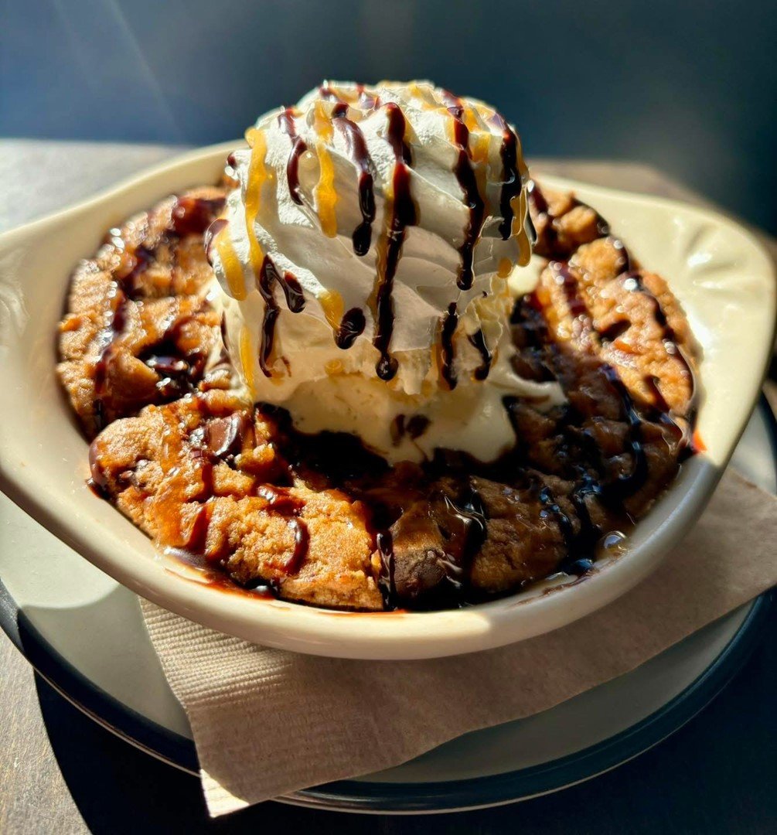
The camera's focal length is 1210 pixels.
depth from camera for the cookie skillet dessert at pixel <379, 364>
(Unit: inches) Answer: It's 11.0 inches away.
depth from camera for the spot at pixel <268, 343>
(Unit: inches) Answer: It's 11.0 inches away.
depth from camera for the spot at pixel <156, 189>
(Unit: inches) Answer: It's 13.0 inches away.
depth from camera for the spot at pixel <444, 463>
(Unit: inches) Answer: It's 11.1 inches away.
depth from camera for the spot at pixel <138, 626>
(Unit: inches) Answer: It's 10.6 inches away.
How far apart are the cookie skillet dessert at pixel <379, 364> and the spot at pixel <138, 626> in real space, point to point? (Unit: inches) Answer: Just about 3.2 inches.
